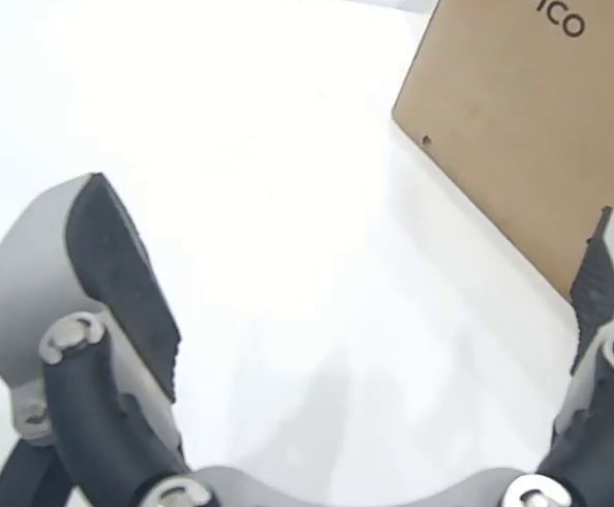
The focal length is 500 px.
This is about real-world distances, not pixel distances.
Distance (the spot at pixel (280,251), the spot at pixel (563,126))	170 mm
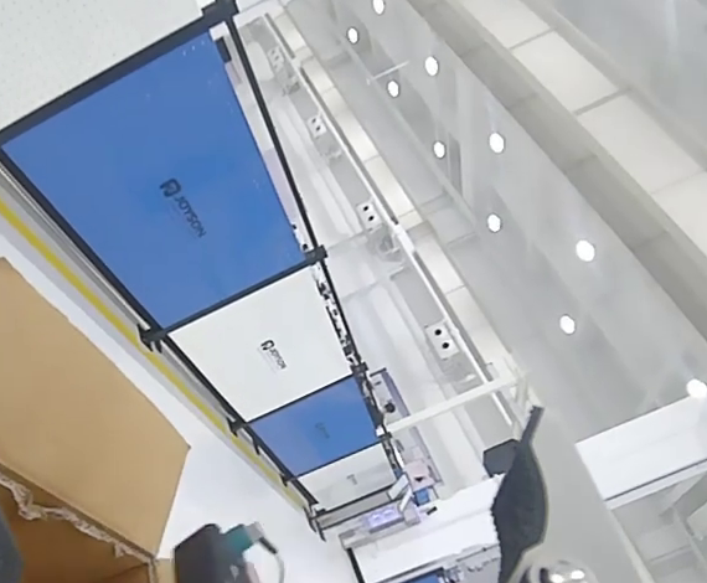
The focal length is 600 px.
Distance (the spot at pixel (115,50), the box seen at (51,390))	2138 mm
